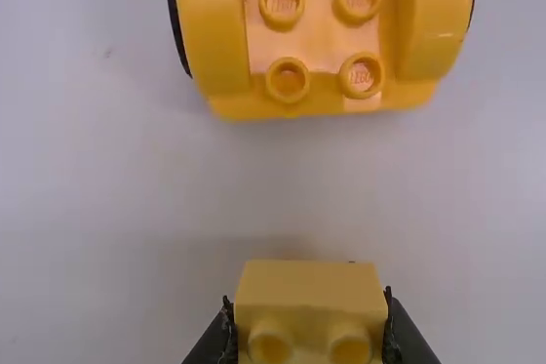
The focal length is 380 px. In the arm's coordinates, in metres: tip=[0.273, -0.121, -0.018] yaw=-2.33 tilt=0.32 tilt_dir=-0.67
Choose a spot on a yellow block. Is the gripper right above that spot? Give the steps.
Yellow block: at (311, 286)
Spot straight below the gripper: (293, 325)
Error right in the picture ≈ 0.005 m
Error up in the picture ≈ 0.013 m
Picture right, in the arm's axes = (cos(yaw), sin(yaw)) = (cos(-2.33), sin(-2.33)) = (-0.688, -0.725)
Picture up, in the arm's axes = (-sin(yaw), cos(yaw)) = (0.725, -0.688)
Move = error right * picture right + error up * picture up = 0.005 * (-0.688, -0.725) + 0.013 * (0.725, -0.688) = (0.006, -0.013) m
New position = tip + move = (0.273, -0.121) + (0.006, -0.013) = (0.279, -0.134) m
Distance to move = sqrt(0.006^2 + (-0.013)^2) = 0.014 m
Lined up (within 0.02 m)? 0.014 < 0.02, so yes
